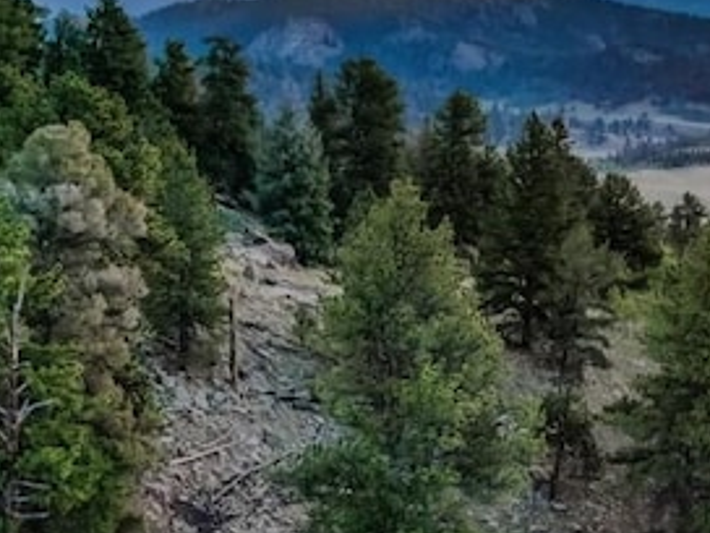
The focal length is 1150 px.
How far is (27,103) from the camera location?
28.0 meters

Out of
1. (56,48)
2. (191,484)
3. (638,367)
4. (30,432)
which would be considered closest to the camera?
(30,432)

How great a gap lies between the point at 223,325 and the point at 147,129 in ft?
48.7

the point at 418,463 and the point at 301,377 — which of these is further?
the point at 301,377

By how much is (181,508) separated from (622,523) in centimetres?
1230

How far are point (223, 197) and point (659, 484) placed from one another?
34.5m

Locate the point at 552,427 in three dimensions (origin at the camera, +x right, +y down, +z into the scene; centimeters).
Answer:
(544, 443, 3119)

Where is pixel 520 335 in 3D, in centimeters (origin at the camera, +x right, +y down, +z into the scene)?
(592, 247, 4047)

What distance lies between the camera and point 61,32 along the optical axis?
55423 millimetres

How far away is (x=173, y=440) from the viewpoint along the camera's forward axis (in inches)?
1079

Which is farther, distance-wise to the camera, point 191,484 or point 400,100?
point 400,100

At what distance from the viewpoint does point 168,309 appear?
30.2 meters

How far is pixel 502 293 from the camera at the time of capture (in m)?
39.0

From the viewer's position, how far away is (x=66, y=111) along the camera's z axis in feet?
94.2

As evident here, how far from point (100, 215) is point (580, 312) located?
16.7 meters

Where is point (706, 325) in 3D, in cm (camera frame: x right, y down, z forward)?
(791, 132, 2529)

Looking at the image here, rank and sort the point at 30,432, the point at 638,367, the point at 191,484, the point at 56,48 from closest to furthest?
the point at 30,432, the point at 191,484, the point at 638,367, the point at 56,48

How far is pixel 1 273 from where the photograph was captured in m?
17.0

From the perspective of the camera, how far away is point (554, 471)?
30709 millimetres

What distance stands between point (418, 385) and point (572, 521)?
13.6 m

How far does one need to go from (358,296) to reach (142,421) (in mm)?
4677

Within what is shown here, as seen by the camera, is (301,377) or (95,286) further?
(301,377)

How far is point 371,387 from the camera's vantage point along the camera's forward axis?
780 inches
